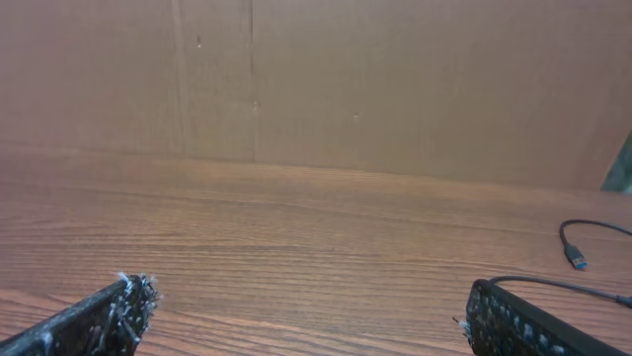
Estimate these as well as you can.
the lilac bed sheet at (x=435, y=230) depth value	No lilac bed sheet in view
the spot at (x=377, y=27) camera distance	52.6 centimetres
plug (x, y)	(x=577, y=259)
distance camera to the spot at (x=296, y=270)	37.0 centimetres
